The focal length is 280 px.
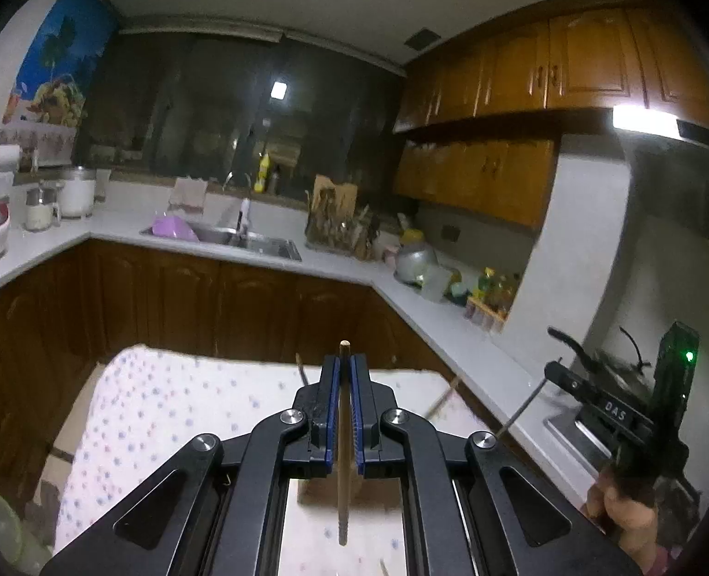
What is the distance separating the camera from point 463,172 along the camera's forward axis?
1242mm

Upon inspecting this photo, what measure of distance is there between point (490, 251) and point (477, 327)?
0.480 metres

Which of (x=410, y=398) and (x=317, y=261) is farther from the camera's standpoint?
(x=317, y=261)

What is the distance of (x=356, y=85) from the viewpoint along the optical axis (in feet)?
5.421

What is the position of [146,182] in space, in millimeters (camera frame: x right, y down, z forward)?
(-1267, -657, 1316)

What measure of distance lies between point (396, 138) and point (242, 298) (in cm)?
154.5

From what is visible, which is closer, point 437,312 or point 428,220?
point 437,312

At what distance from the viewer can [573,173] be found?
0.727 m

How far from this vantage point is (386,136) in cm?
184.3

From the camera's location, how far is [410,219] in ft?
6.737

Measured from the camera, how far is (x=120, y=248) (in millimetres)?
944

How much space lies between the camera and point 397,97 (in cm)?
175.5

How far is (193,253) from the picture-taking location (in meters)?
1.078

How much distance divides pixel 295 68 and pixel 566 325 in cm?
208.8

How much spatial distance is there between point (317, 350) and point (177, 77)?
6.655 feet

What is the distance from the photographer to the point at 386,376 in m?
0.678

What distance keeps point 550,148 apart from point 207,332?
1669 mm

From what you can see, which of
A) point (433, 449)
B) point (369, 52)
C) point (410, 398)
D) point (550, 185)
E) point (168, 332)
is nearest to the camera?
point (433, 449)

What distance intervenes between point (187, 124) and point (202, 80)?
0.340 metres

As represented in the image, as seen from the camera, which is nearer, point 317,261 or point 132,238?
point 132,238

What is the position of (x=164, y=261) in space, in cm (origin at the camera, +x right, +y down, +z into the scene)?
(-82.9, -12.0, 104.4)

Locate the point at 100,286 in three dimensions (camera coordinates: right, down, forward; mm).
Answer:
(-1205, -8, 956)

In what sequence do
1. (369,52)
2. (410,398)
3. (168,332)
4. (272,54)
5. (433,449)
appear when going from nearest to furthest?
(433,449) → (410,398) → (168,332) → (272,54) → (369,52)
